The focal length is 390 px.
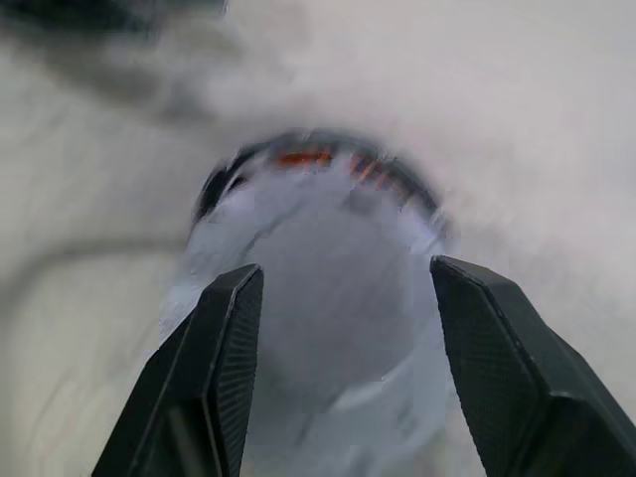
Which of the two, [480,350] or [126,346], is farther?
[126,346]

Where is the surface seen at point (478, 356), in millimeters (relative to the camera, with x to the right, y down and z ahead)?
(32, 23, 75)

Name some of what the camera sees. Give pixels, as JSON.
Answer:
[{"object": "motor housing", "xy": [319, 298]}]

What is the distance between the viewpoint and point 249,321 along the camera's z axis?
82mm

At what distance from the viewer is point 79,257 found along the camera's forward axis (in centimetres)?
13.8

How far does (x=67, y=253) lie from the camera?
0.138m

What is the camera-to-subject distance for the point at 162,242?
141 mm

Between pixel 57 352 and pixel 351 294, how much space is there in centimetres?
9.4

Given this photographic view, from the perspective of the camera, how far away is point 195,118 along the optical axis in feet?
0.594

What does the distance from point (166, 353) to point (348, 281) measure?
2.58 inches

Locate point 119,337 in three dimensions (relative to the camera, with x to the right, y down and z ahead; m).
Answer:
(-0.062, 0.032, 0.126)

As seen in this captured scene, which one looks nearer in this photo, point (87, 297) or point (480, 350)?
point (480, 350)

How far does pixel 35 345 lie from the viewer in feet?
0.399

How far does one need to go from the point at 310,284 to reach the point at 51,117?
139 mm

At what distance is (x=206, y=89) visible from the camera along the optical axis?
192 mm

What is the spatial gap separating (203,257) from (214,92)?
101mm

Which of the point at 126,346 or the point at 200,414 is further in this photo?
the point at 126,346

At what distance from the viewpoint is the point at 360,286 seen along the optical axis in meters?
0.121
